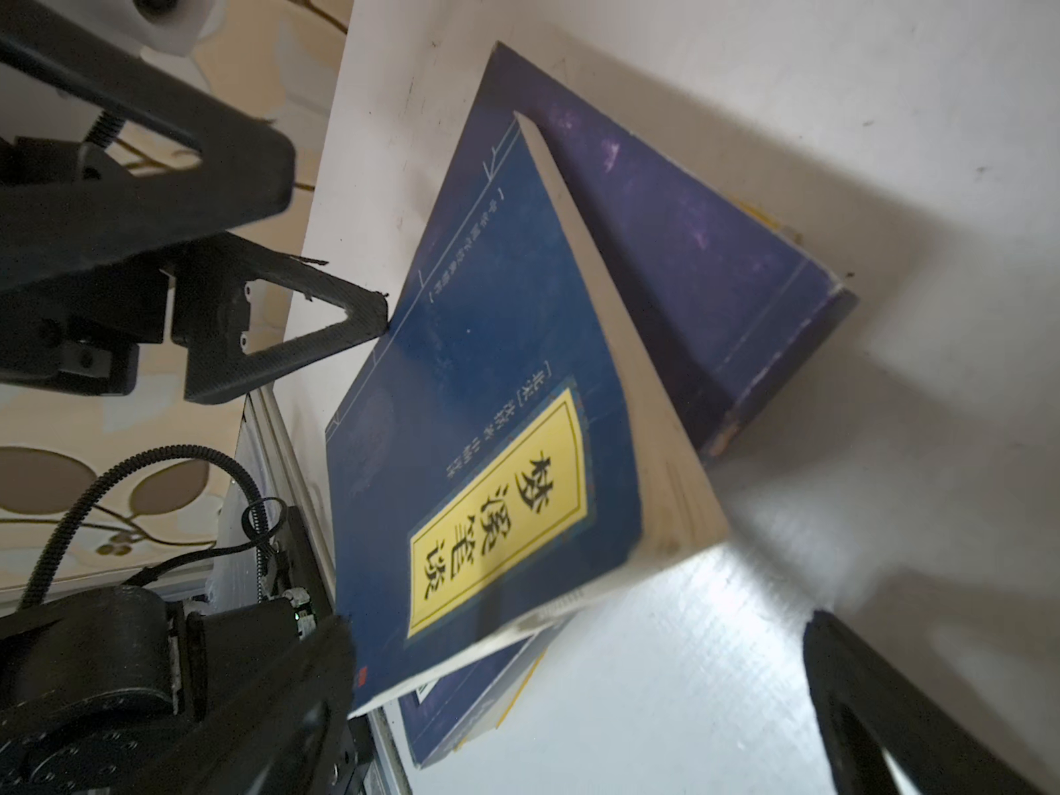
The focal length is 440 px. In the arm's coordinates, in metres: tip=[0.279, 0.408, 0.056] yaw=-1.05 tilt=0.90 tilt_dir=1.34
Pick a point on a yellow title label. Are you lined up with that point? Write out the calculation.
Yellow title label: pixel (498, 515)
Spot straight below the gripper: (682, 589)
Offset right in the picture ≈ -0.026 m
Offset up in the picture ≈ 0.022 m
Picture right, in the arm's axes = (cos(yaw), sin(yaw)) = (cos(-1.05), sin(-1.05)) = (0.498, -0.867)
Picture up, in the arm's axes = (-sin(yaw), cos(yaw)) = (0.867, 0.498)
Move = offset right × picture right + offset up × picture up = -0.026 × (0.498, -0.867) + 0.022 × (0.867, 0.498) = (0.006, 0.033) m
Target = tip + move = (0.279, 0.408) + (0.006, 0.033) = (0.285, 0.441) m
Length of the move = √(0.006² + 0.033²) = 0.034 m
Lined up (within 0.02 m)? 0.034 ≥ 0.02, so no
